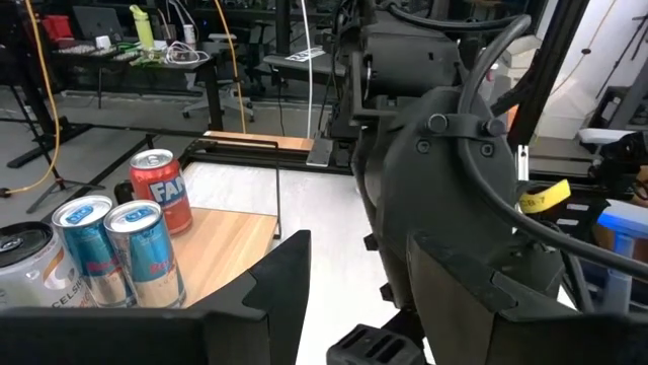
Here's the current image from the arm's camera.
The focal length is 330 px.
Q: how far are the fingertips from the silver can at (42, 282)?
about 11.1 in

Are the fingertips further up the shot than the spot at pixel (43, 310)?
yes

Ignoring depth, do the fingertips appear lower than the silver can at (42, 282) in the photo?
no

